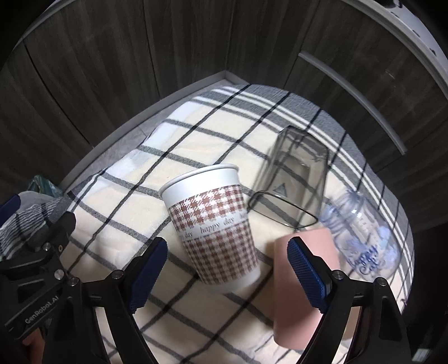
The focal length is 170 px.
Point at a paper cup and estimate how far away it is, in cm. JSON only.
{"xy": [204, 202], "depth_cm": 11.6}
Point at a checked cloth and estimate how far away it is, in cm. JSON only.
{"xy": [229, 124], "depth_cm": 22.0}
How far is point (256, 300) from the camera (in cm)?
15.5
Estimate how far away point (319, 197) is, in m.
0.143
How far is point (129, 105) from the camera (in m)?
0.603
